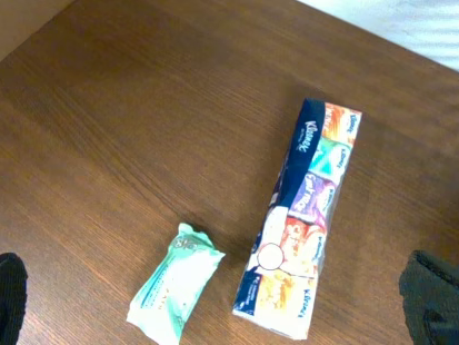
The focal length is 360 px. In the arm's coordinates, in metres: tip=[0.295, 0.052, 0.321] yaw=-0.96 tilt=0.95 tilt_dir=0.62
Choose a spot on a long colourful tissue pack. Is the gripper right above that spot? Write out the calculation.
Long colourful tissue pack: at (275, 299)
Spot straight below the gripper: (228, 325)
Offset right in the picture ≈ 0.045 m
Offset up in the picture ≈ 0.021 m
Picture right, in the arm's axes = (cos(yaw), sin(yaw)) = (cos(-0.96), sin(-0.96)) = (0.574, -0.819)
Picture up, in the arm's axes = (-sin(yaw), cos(yaw)) = (0.819, 0.574)
Move = offset right × picture right + offset up × picture up = 0.045 × (0.574, -0.819) + 0.021 × (0.819, 0.574) = (0.043, -0.025) m
Target = tip + move = (0.295, 0.052) + (0.043, -0.025) = (0.338, 0.027) m
Distance to move = √(0.043² + (-0.025)²) = 0.050 m
Lined up (within 0.02 m)? 0.050 ≥ 0.02, so no
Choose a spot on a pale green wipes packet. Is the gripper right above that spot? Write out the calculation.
Pale green wipes packet: at (163, 302)
Spot straight below the gripper: (228, 325)
Offset right in the picture ≈ -0.067 m
Offset up in the picture ≈ 0.020 m
Picture right, in the arm's axes = (cos(yaw), sin(yaw)) = (cos(-0.96), sin(-0.96)) = (0.574, -0.819)
Picture up, in the arm's axes = (-sin(yaw), cos(yaw)) = (0.819, 0.574)
Move = offset right × picture right + offset up × picture up = -0.067 × (0.574, -0.819) + 0.020 × (0.819, 0.574) = (-0.022, 0.066) m
Target = tip + move = (0.295, 0.052) + (-0.022, 0.066) = (0.273, 0.118) m
Distance to move = √((-0.022)² + 0.066²) = 0.070 m
Lined up (within 0.02 m)? 0.070 ≥ 0.02, so no
